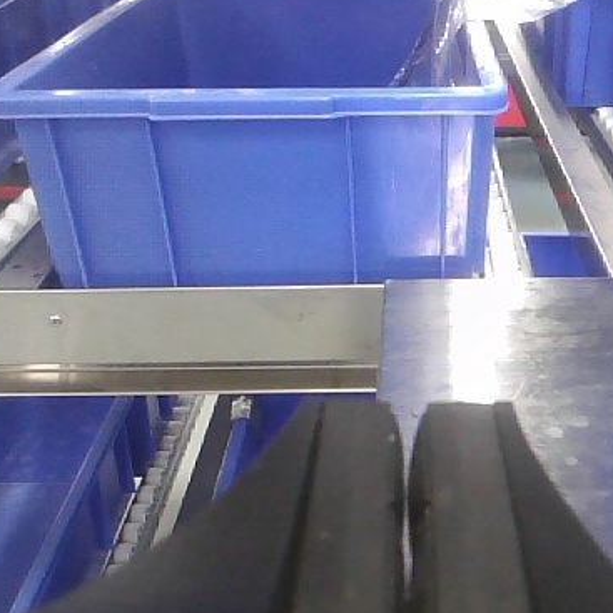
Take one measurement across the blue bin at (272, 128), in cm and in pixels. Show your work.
Real span ≈ 32.1 cm
Edges: (19, 132), (492, 125)
Span in pixels = √((492 - 19)² + (132 - 125)²) = 473 px
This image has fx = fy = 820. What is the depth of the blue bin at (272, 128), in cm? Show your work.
Distance = focal length × real span / span in pixels = 820 × 32.1 / 473 = 55.6 cm
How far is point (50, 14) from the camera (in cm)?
95.9
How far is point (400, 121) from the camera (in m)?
0.558
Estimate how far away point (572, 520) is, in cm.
9.3
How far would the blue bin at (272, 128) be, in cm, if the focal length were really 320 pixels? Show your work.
Distance = focal length × real span / span in pixels = 320 × 32.1 / 473 = 21.7 cm
